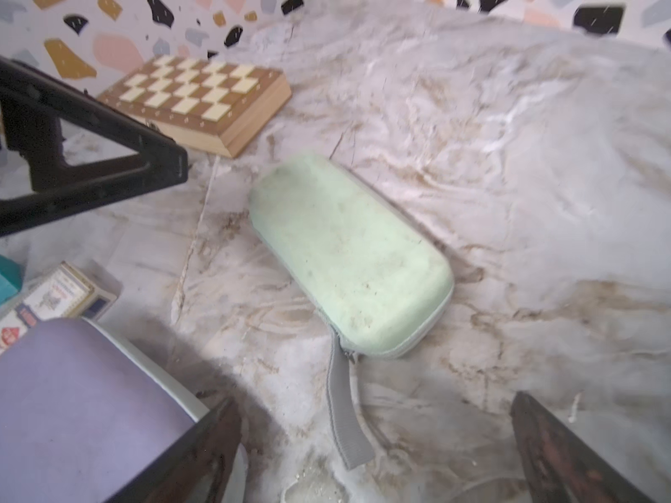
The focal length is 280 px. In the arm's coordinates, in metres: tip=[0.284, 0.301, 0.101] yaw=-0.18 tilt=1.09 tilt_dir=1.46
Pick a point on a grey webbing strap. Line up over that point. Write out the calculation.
Grey webbing strap: at (357, 453)
Spot straight below the gripper: (398, 434)
Offset right in the picture ≈ -0.020 m
Offset up in the picture ≈ -0.009 m
Picture right, in the arm's axes = (cos(yaw), sin(yaw)) = (cos(-0.18), sin(-0.18)) = (0.984, -0.179)
Picture up, in the arm's axes = (-sin(yaw), cos(yaw)) = (0.179, 0.984)
Move = offset right × picture right + offset up × picture up = -0.020 × (0.984, -0.179) + (-0.009) × (0.179, 0.984) = (-0.021, -0.005) m
Target = tip + move = (0.284, 0.301) + (-0.021, -0.005) = (0.263, 0.296) m
Length of the move = √((-0.021)² + (-0.005)²) = 0.022 m
Lined up before moving (within 0.02 m)? 0.022 ≥ 0.02, so no
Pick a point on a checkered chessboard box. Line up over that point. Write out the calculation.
Checkered chessboard box: at (209, 103)
Spot straight below the gripper: (398, 434)
Offset right in the picture ≈ -0.206 m
Offset up in the picture ≈ 0.303 m
Picture right, in the arm's axes = (cos(yaw), sin(yaw)) = (cos(-0.18), sin(-0.18)) = (0.984, -0.179)
Picture up, in the arm's axes = (-sin(yaw), cos(yaw)) = (0.179, 0.984)
Move = offset right × picture right + offset up × picture up = -0.206 × (0.984, -0.179) + 0.303 × (0.179, 0.984) = (-0.148, 0.335) m
Target = tip + move = (0.284, 0.301) + (-0.148, 0.335) = (0.136, 0.636) m
Length of the move = √((-0.148)² + 0.335²) = 0.366 m
Lined up before moving (within 0.02 m)? 0.366 ≥ 0.02, so no
